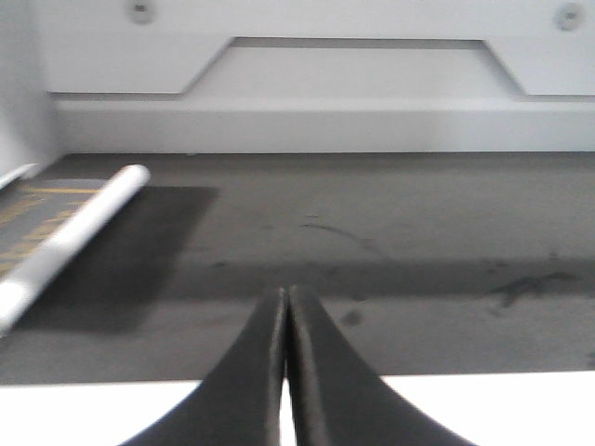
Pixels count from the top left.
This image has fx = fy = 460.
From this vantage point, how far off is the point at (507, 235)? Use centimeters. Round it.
61
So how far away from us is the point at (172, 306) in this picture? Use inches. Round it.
17
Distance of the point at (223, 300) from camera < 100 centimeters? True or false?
true
